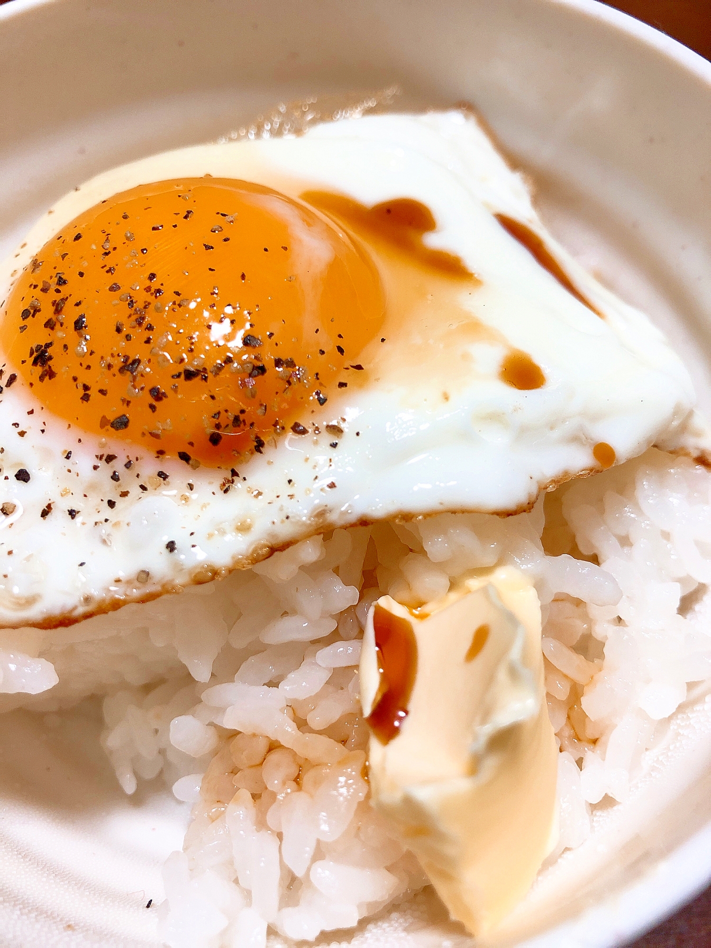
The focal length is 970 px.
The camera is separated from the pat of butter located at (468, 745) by 9 centimetres.
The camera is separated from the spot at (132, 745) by 12 centimetres.
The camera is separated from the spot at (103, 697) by 13 centimetres.
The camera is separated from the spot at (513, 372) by 11 centimetres.
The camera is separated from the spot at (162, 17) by 13 centimetres.
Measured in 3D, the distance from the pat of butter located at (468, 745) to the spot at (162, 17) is 11 centimetres.
